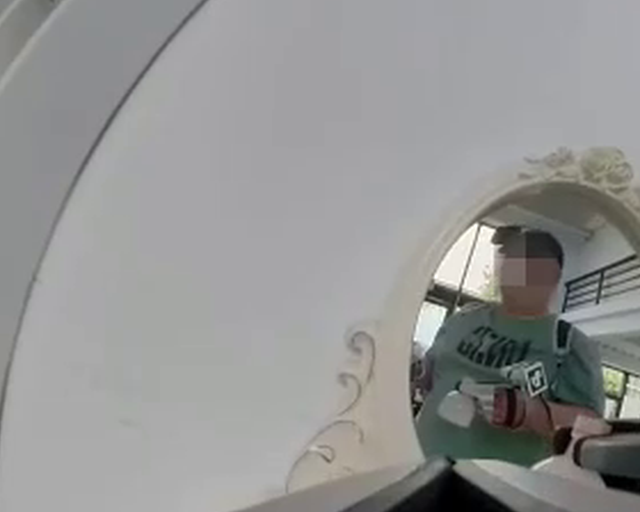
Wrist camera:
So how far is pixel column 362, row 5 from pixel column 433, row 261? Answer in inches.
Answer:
roughly 25.1 in
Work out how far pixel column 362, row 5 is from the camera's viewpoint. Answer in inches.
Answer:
Looks like 28.4 in.
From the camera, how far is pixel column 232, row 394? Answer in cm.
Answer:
Pixel column 232, row 394 sits about 54.1 cm away.
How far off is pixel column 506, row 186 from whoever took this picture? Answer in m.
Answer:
It's roughly 0.488 m from the lens.
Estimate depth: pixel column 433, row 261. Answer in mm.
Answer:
It's about 482 mm away.
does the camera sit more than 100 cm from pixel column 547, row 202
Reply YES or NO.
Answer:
NO
